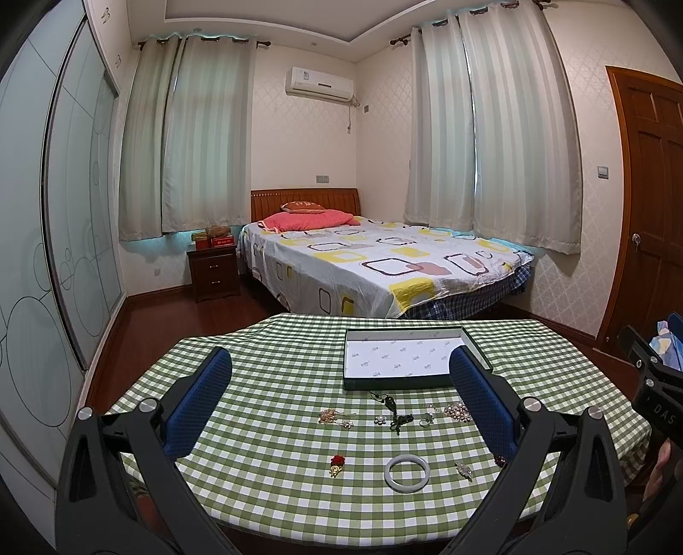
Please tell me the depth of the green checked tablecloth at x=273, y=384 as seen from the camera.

about 0.52 meters

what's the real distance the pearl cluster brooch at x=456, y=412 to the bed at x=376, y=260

about 0.88 meters

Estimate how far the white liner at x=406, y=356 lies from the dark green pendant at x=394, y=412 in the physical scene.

about 0.20 meters

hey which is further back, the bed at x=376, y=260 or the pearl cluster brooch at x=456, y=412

the bed

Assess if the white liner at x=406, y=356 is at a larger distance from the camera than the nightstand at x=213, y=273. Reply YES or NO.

NO

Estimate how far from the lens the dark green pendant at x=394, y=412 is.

about 0.44 meters

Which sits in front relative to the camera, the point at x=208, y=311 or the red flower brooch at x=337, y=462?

the red flower brooch at x=337, y=462

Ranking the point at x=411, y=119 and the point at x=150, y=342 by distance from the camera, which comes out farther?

the point at x=411, y=119

